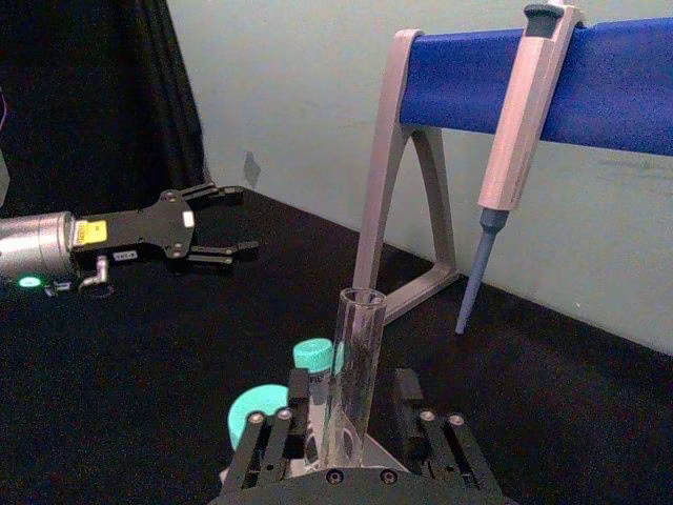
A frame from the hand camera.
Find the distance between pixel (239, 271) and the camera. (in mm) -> 561 mm
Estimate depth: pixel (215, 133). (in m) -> 0.907 m
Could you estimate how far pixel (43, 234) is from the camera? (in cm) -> 32.5 cm
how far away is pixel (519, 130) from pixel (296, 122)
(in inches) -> 19.1 in
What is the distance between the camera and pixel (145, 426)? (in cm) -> 33.6 cm
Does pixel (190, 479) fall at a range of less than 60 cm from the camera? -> yes
